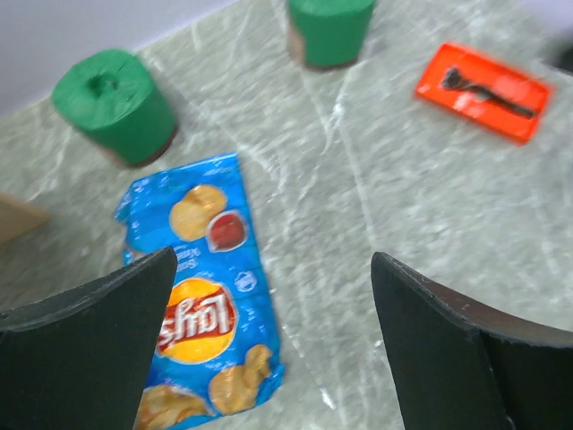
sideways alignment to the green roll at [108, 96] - 8.0 in to the left
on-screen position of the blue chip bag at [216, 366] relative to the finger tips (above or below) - below
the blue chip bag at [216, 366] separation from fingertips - 11.5 in
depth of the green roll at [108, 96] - 16.0 in
